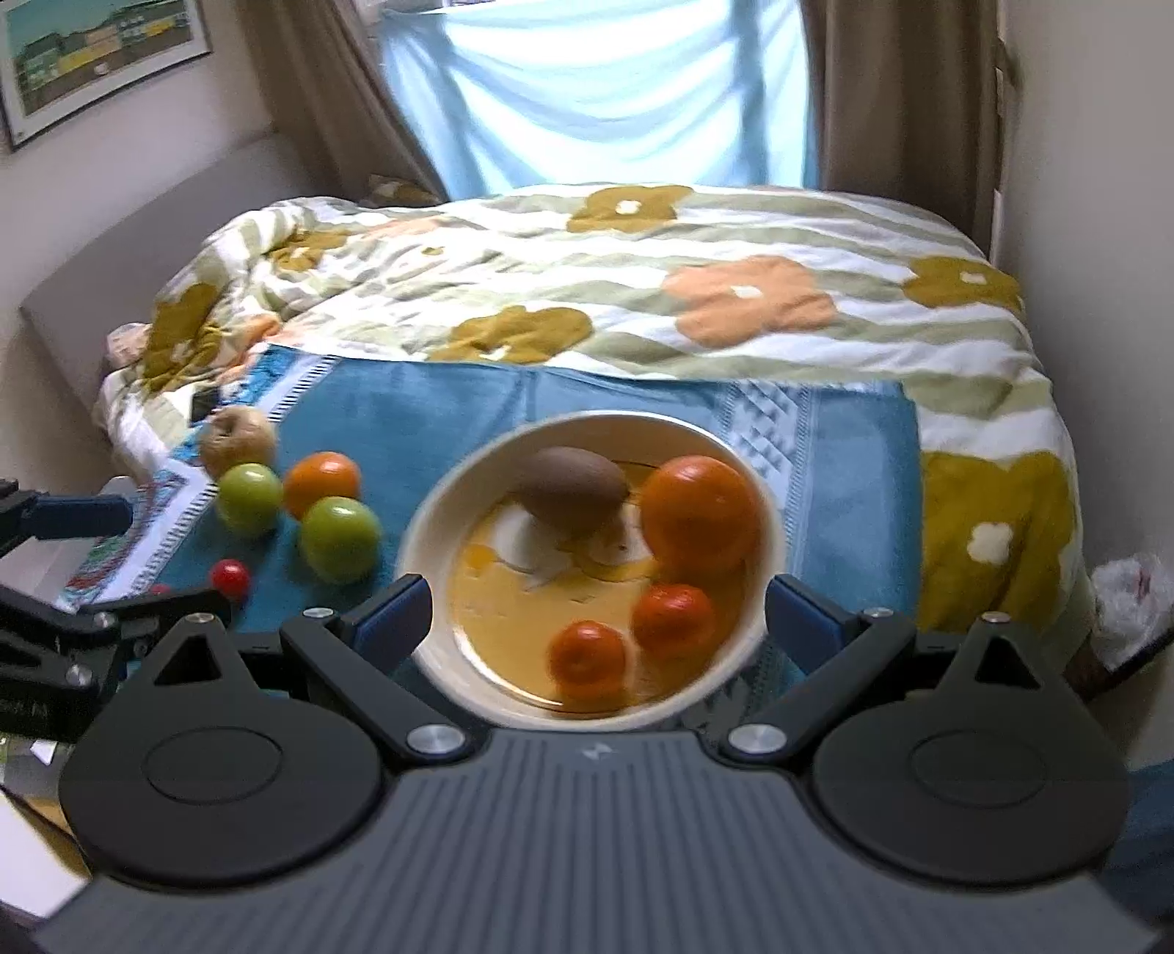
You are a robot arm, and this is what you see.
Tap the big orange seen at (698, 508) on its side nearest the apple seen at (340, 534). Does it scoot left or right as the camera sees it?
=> right
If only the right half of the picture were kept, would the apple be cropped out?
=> yes
